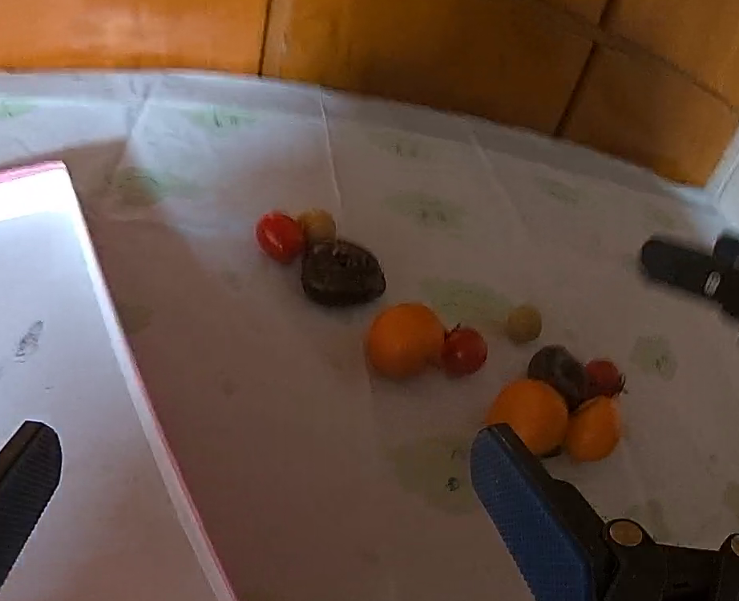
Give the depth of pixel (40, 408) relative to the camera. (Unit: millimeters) 178 mm
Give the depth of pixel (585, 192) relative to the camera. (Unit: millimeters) 512 mm
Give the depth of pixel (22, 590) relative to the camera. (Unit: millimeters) 126 mm
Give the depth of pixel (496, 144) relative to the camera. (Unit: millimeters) 513 mm
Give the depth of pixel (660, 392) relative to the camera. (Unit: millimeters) 325 mm
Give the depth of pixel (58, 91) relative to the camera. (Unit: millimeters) 360 mm
